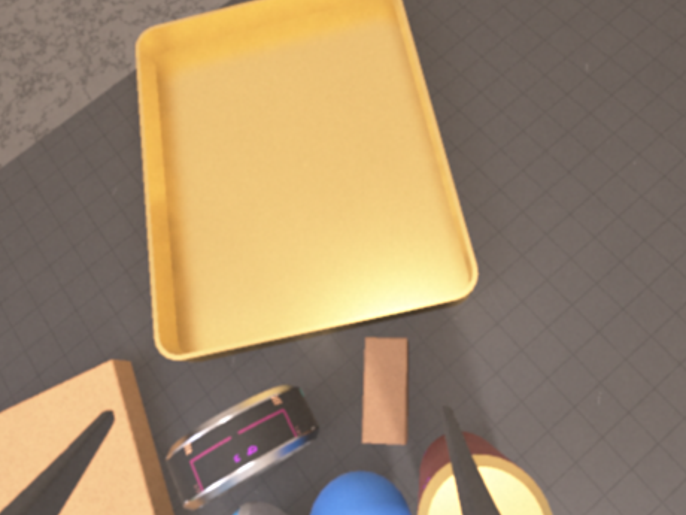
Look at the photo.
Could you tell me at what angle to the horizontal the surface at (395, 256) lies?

0°

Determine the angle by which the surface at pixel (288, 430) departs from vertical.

38°

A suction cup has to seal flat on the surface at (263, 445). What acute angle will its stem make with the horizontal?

61°

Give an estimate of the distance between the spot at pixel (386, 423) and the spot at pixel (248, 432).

0.082 meters

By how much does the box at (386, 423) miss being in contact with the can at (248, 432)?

0.026 meters

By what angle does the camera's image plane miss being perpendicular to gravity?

17°

